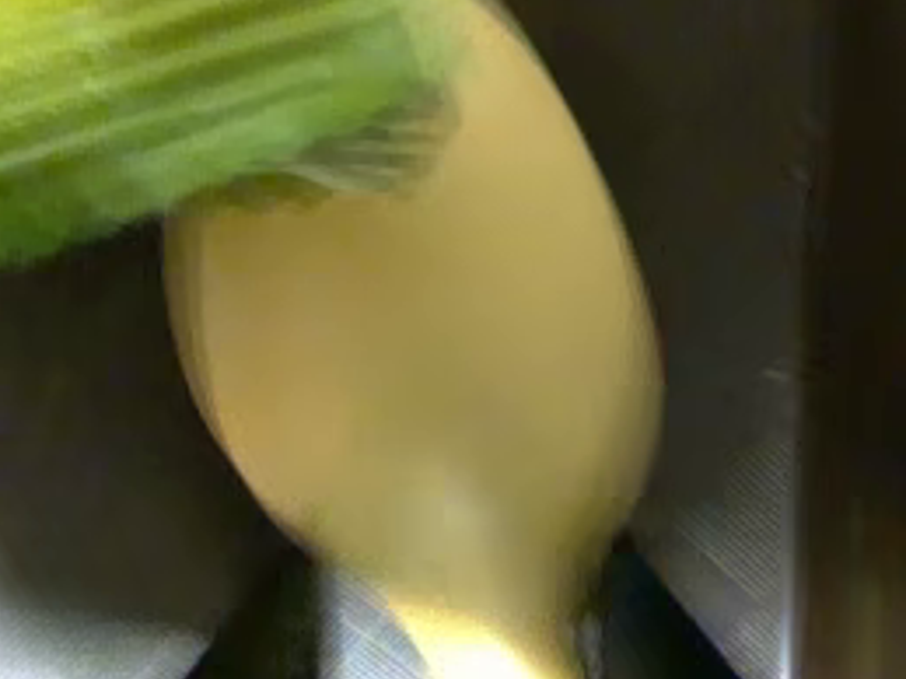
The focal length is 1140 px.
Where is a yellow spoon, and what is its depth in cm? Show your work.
Pixel: (418, 330)
Edge pixels: (295, 534), (657, 367)
Size in the image = √((657 − 295)² + (534 − 367)²) = 399 px
True size ≈ 3.1 cm
Distance from the camera = focal length × true size / size in the image = 1140 × 3.1 / 399 = 8.9 cm
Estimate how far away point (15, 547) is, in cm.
9.2
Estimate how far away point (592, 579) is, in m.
0.086
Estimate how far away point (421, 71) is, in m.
0.078
